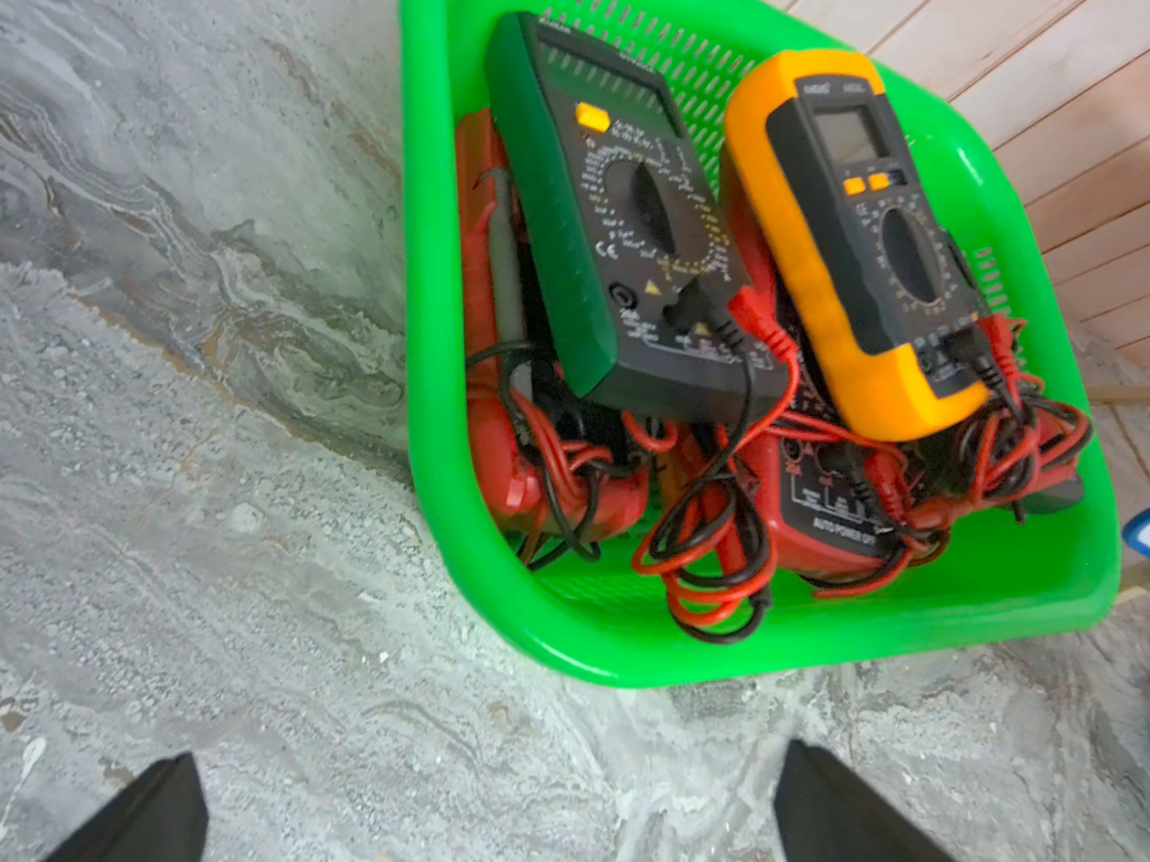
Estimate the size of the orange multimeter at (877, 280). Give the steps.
True size ≈ 13.7 cm
Opposite edges: (777, 55), (944, 429)
Size in the image = √((944 − 777)² + (429 − 55)²) = 410 px
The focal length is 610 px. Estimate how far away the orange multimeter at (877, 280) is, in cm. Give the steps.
Depth = focal length × true size / size in the image = 610 × 13.7 / 410 = 20.4 cm
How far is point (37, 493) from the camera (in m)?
0.197
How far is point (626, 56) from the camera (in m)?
0.265
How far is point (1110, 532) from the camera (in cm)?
29.6
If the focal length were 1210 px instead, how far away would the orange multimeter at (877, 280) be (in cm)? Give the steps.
Depth = focal length × true size / size in the image = 1210 × 13.7 / 410 = 40.4 cm
